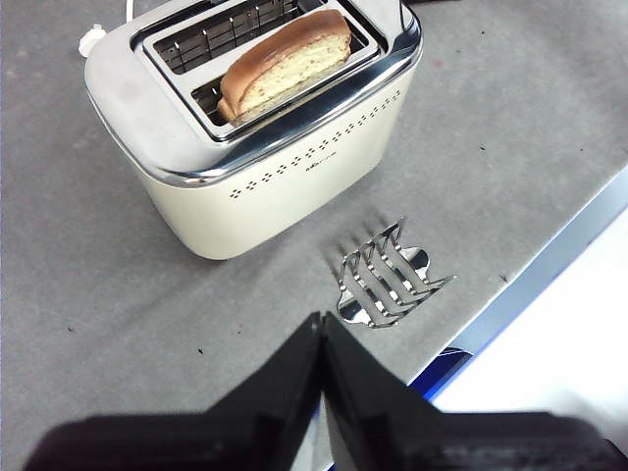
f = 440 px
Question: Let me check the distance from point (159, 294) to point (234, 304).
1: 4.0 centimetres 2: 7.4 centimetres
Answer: 2

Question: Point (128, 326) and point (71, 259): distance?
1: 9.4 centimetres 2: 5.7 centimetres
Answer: 1

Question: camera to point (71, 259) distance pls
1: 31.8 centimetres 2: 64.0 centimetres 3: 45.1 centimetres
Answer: 3

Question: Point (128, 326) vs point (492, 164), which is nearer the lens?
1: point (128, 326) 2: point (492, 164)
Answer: 1

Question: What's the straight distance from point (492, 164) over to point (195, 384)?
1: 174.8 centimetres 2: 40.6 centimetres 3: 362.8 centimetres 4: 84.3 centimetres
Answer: 2

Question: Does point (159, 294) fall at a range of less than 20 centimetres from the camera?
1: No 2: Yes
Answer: 1

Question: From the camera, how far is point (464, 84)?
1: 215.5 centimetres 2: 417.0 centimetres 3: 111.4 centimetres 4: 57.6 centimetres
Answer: 4

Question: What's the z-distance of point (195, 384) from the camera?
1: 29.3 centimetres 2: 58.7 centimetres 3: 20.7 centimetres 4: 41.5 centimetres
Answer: 4

